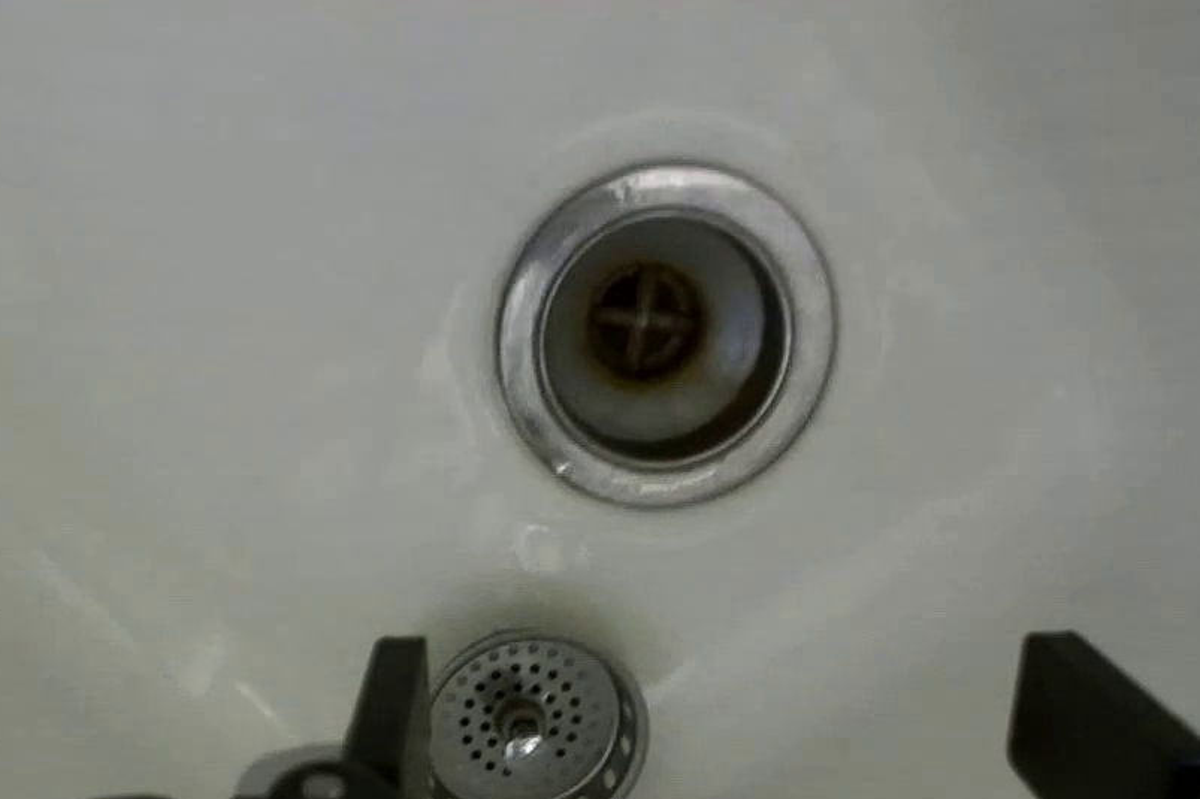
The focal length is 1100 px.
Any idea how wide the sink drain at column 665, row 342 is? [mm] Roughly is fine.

112 mm

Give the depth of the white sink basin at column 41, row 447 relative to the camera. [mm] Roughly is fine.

359 mm

